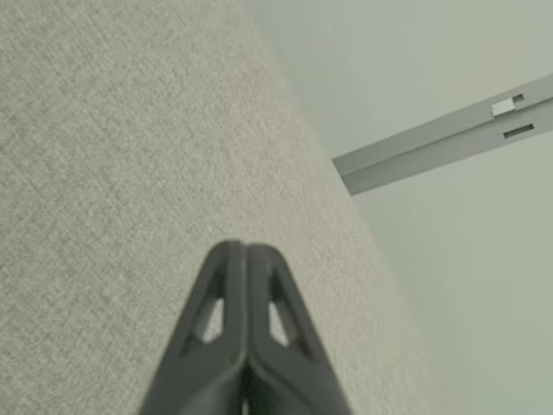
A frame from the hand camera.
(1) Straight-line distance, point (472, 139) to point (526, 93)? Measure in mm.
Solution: approx. 78 millimeters
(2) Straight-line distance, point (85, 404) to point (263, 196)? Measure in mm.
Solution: approx. 152 millimeters
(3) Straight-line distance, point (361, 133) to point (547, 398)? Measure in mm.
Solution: approx. 534 millimeters
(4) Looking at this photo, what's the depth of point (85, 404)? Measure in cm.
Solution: approx. 16.9 centimeters
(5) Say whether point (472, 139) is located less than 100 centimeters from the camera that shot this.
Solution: yes
